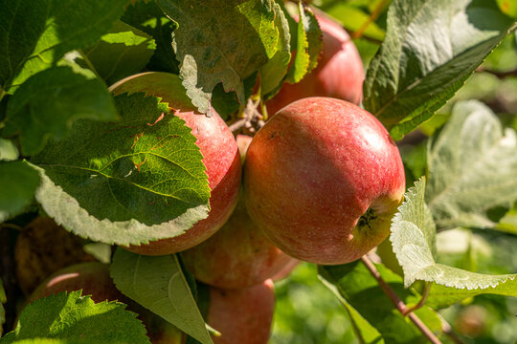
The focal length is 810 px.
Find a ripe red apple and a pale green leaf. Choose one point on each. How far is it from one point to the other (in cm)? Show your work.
Ripe red apple: pixel (212, 158), depth ≈ 32.7 cm
Pale green leaf: pixel (125, 175), depth ≈ 30.8 cm
Difference across the image ≈ 3.3 cm
Depth difference = 32.7 - 30.8 = 1.9 cm
Straight-line distance = sqrt(difference across the image^2 + depth difference^2) = sqrt(3.3^2 + 1.9^2) = 3.8 cm
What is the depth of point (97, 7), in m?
0.281
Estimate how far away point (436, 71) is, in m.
0.395
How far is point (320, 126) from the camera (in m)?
0.335
